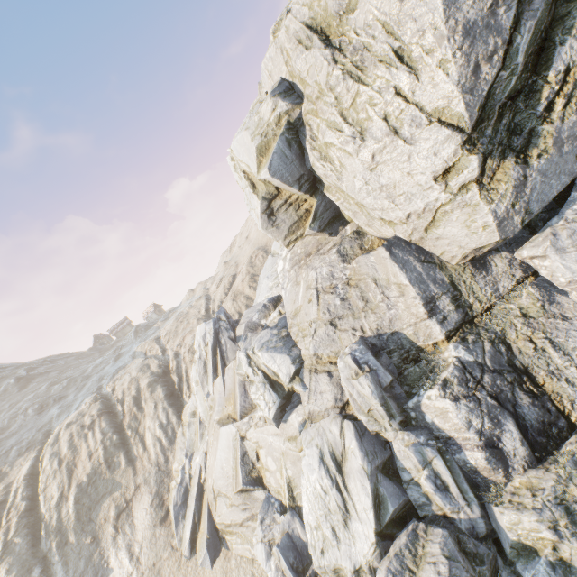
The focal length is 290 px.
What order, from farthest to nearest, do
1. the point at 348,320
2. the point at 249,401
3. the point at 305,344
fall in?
the point at 249,401
the point at 305,344
the point at 348,320

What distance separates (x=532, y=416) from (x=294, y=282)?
1363cm

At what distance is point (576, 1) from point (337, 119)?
26.4 ft

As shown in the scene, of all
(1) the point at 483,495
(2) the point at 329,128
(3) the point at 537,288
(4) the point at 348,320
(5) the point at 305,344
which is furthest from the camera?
(5) the point at 305,344

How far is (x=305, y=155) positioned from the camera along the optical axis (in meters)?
16.3

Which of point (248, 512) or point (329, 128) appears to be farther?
point (248, 512)

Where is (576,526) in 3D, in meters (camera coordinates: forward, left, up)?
(8.37, -8.35, -6.89)

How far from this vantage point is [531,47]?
9.31m

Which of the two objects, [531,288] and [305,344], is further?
[305,344]

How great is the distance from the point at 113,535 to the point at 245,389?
17.2 metres

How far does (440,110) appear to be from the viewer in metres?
10.2

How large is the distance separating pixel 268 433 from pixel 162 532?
507 inches

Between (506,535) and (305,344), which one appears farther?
(305,344)

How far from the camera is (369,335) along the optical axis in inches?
581

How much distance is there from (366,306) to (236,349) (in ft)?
38.2

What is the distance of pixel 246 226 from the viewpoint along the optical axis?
6994cm

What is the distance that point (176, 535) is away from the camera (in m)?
20.8

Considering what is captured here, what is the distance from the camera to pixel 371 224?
606 inches

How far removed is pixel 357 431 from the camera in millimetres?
13609

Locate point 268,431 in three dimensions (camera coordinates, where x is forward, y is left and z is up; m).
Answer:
(18.06, 1.27, -8.95)

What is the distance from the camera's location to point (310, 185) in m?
17.0

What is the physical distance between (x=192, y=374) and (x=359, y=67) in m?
28.0

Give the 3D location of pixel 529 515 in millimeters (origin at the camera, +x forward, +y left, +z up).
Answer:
(8844, -7393, -6951)
